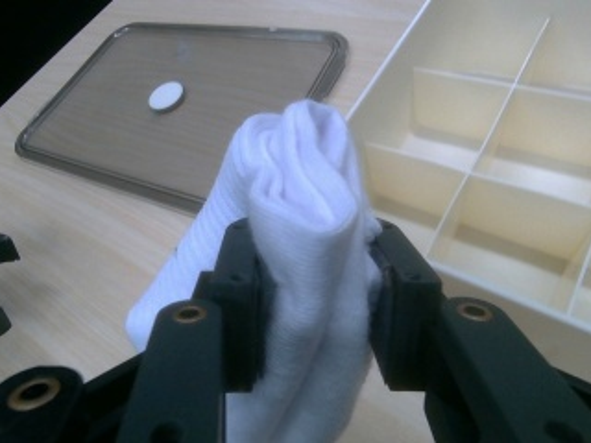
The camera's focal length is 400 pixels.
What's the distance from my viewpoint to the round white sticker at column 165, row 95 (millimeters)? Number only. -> 375
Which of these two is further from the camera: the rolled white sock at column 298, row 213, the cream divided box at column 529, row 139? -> cream divided box
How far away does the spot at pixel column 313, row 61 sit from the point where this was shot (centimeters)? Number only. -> 35.3
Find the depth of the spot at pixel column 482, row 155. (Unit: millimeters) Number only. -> 225
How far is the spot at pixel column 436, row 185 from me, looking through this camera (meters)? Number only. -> 0.220
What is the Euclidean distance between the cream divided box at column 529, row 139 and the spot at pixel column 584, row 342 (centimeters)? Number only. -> 13.7
